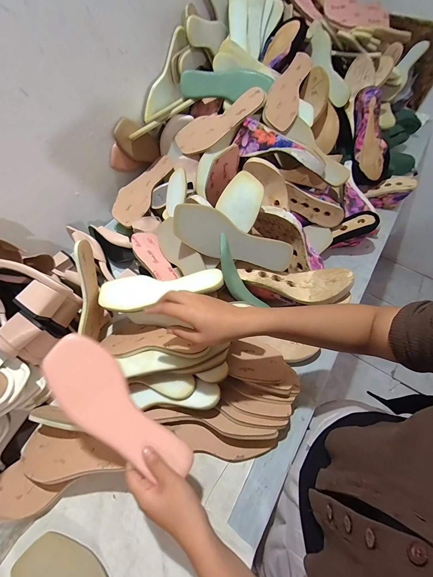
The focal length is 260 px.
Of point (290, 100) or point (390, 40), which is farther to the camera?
point (390, 40)

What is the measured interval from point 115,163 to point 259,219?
40.9 centimetres

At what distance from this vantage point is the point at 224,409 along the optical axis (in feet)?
1.486

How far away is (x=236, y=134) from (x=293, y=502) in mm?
759

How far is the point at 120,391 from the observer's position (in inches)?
14.29

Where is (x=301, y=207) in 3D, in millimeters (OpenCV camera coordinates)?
(214, -204, 656)

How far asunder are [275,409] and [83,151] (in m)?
0.676

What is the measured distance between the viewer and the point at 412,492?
0.667 feet

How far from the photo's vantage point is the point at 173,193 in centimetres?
62.5

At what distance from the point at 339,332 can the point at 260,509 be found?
1.024 feet

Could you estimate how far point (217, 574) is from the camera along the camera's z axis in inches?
10.46

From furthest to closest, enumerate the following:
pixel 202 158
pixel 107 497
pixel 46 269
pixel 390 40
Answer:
pixel 390 40, pixel 202 158, pixel 46 269, pixel 107 497

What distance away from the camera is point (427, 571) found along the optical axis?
0.172 meters

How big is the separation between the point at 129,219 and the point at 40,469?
0.526m

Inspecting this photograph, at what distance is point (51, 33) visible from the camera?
17.60 inches

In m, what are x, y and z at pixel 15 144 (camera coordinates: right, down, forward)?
(-0.369, -0.264, 0.478)

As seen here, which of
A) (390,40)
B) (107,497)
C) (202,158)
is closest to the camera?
(107,497)

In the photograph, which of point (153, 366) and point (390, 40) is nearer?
point (153, 366)

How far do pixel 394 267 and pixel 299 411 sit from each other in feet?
4.437

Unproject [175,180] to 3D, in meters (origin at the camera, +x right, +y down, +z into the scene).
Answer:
(-0.100, -0.264, 0.633)

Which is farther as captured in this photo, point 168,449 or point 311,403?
point 311,403

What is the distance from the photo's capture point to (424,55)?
2.723ft

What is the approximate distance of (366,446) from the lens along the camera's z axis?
0.283m
